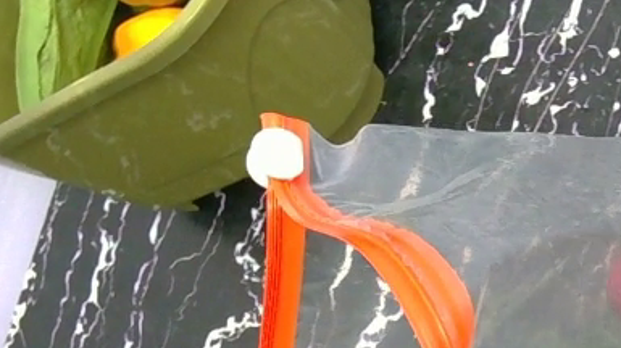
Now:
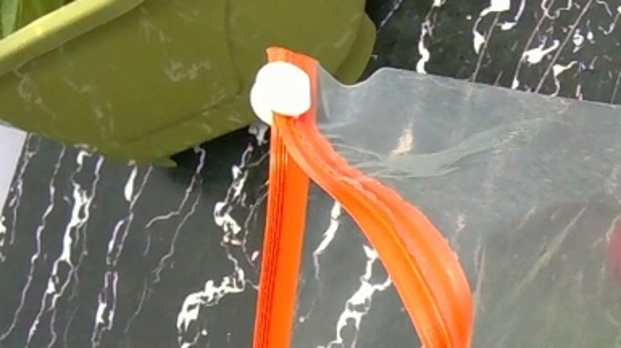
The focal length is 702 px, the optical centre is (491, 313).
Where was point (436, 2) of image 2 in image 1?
[439, 51]
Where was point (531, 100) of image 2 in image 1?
[529, 139]
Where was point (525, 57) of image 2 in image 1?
[523, 98]
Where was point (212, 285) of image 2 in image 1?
[233, 321]
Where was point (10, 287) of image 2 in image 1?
[40, 329]
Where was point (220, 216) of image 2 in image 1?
[240, 256]
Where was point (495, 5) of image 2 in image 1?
[495, 52]
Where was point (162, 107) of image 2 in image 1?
[187, 155]
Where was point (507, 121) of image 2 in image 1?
[508, 158]
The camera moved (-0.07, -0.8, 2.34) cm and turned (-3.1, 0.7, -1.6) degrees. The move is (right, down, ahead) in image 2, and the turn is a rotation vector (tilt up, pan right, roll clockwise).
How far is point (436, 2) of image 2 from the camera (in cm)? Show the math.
Match in image 1: (439, 51)
Lens distortion: small
Without the rotation = (439, 51) rotated by (3.1, -0.7, 1.6) degrees = (437, 5)
Parallax in y = 5 - 2 = 3 px, too small to triangulate
Depth ≈ 45.0 cm
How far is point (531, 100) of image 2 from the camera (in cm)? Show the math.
Match in image 1: (529, 139)
Lens distortion: small
Without the rotation = (529, 139) rotated by (3.1, -0.7, 1.6) degrees = (526, 99)
Parallax in x = 526 - 531 = -5 px, too small to triangulate
Depth ≈ 41.1 cm
